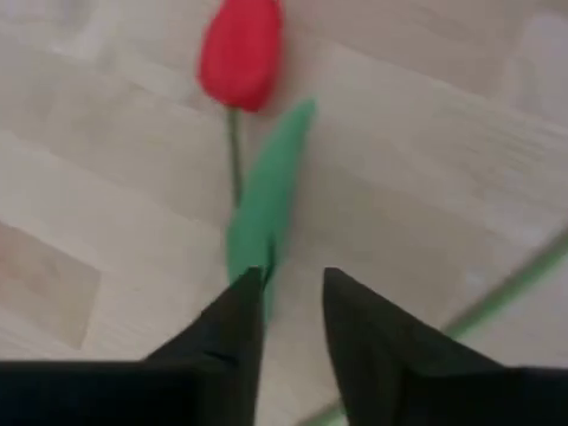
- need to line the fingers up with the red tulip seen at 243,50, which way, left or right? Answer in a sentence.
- In the photo, the red tulip seen at 243,50 is found to the left of the gripper.
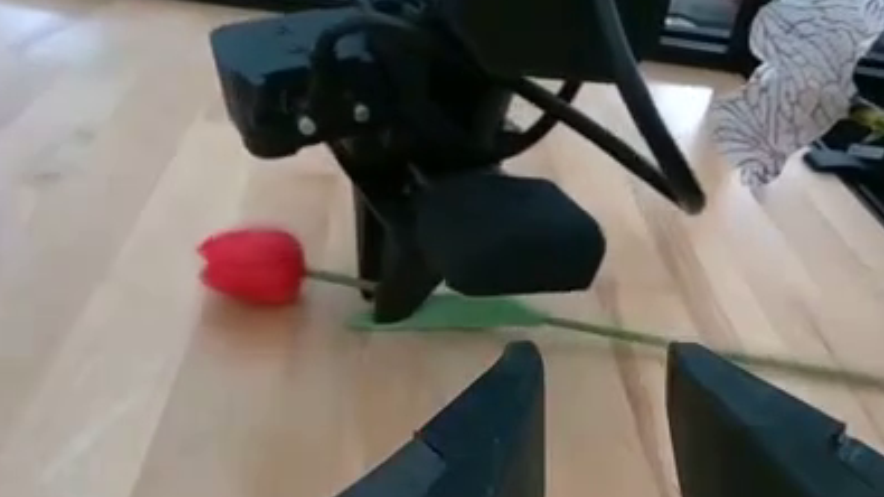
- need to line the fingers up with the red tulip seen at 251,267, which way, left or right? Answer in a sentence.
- In the photo, the red tulip seen at 251,267 is found to the left of the gripper.
